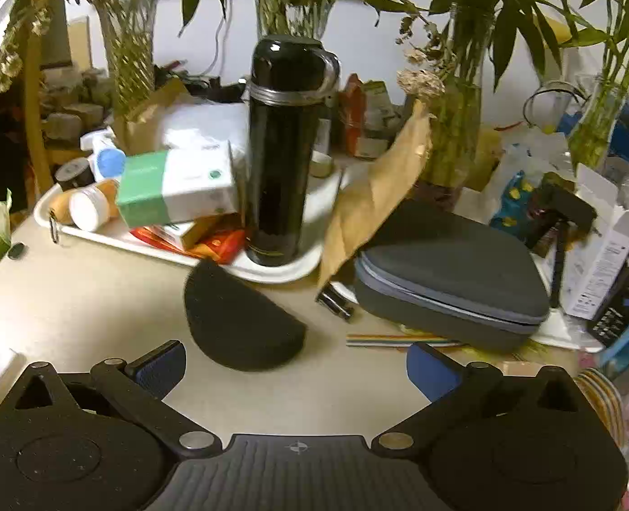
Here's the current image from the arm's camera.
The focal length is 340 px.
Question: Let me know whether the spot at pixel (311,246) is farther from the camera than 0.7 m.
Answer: no

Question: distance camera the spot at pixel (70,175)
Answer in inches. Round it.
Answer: 16 in.

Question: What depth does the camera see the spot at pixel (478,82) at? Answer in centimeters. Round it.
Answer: About 36 cm.

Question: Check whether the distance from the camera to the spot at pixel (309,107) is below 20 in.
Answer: yes

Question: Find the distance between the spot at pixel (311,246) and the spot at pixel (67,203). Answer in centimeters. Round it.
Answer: Roughly 32 cm in a straight line.

